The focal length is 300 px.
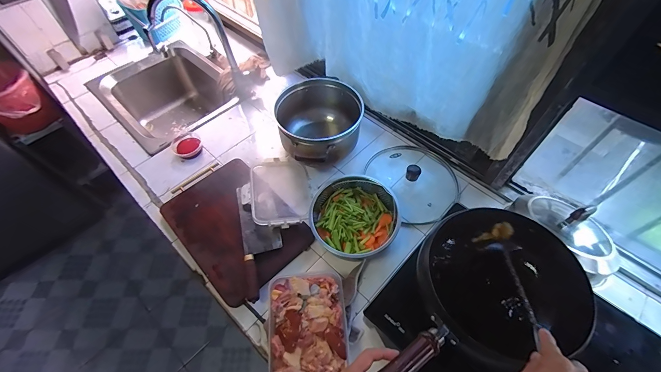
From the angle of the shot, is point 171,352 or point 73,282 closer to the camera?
point 171,352

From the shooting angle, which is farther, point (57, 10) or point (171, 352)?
point (171, 352)

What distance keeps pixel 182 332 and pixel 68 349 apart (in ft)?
1.456

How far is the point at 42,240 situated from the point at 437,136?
1932 millimetres

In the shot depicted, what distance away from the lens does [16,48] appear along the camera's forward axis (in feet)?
3.329

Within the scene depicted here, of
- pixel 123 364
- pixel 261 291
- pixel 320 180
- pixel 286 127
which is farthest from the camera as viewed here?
pixel 123 364

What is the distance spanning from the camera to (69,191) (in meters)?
1.419

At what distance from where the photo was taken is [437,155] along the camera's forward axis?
0.884 metres

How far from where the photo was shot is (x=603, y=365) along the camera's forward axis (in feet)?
1.817

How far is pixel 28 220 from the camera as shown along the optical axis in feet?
4.679

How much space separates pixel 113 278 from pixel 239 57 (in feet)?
3.749

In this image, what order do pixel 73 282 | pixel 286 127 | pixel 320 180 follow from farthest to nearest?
pixel 73 282
pixel 286 127
pixel 320 180

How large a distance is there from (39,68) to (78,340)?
1060mm

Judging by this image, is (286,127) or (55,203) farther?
(55,203)

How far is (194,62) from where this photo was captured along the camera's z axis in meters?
1.217

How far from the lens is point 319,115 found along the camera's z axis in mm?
923

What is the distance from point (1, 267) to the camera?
1.375m

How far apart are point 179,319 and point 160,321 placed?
80 millimetres

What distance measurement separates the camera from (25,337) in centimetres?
126.0

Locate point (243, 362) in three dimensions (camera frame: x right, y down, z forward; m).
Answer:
(-0.352, 0.711, 1.226)

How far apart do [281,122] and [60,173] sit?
3.605ft

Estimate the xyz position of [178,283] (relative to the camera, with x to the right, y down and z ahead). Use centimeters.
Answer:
(-67.8, 43.5, 136.2)

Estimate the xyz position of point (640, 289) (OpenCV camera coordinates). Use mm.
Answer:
(694, 232, 682)
